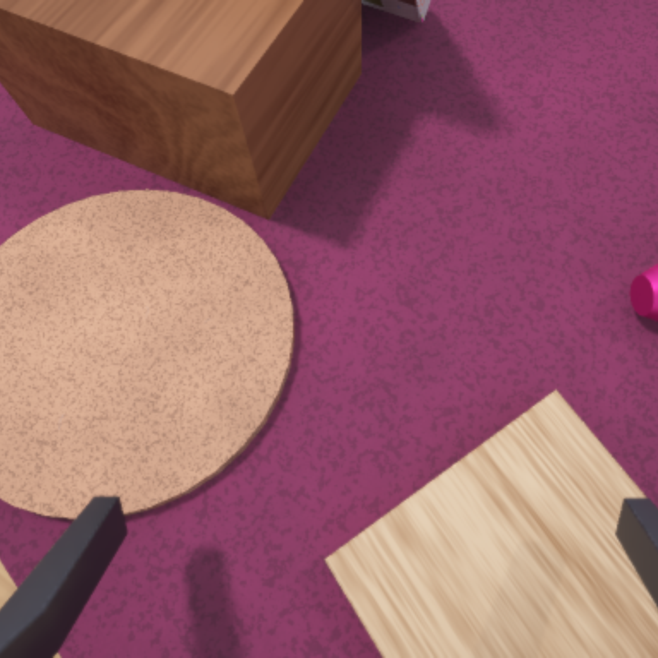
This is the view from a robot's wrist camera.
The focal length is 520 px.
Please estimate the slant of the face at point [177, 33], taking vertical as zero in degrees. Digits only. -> 90
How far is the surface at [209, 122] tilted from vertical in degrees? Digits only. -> 0
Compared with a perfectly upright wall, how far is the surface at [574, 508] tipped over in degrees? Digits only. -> 90
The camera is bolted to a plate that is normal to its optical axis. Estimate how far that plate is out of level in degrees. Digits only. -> 23
